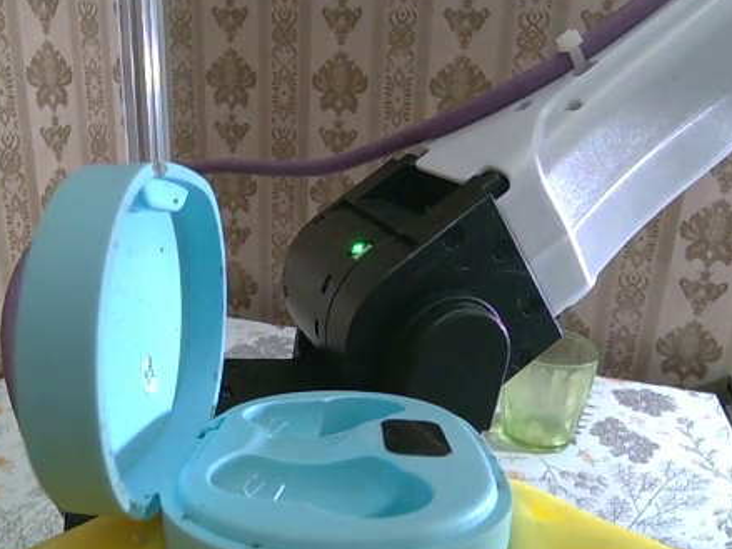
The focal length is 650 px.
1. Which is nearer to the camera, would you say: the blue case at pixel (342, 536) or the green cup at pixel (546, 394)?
blue case
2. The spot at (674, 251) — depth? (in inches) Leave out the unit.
28.3
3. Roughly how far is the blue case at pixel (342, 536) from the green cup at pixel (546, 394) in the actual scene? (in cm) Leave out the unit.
52.4
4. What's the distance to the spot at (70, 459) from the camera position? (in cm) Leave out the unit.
5.9
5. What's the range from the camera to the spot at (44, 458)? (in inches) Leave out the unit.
2.3
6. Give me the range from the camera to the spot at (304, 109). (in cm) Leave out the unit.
78.8
